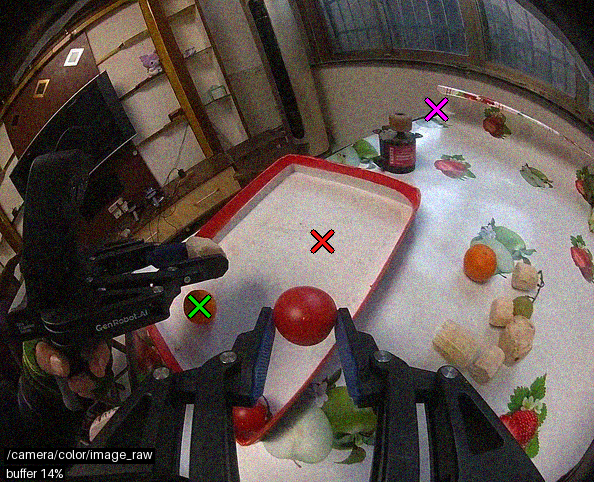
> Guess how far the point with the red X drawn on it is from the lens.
24.8cm
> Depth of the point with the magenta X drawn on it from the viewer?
100.3cm
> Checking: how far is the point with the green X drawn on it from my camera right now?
19.6cm
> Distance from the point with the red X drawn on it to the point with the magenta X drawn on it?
139.4cm
